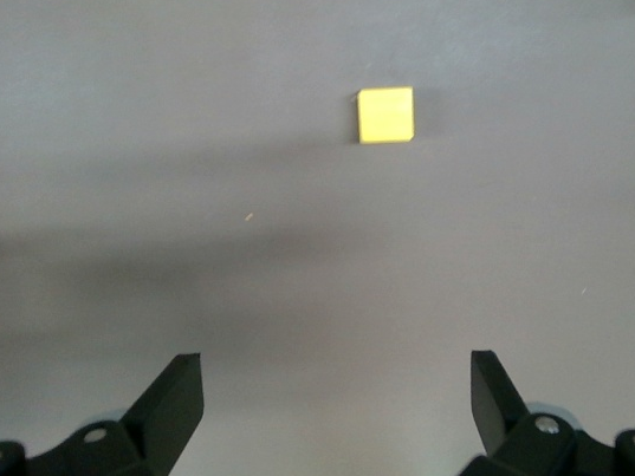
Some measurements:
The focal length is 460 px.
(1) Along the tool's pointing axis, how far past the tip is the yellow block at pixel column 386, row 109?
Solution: 29.1 centimeters
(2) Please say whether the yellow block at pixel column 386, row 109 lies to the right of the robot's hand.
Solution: yes
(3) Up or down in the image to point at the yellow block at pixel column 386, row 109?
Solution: up
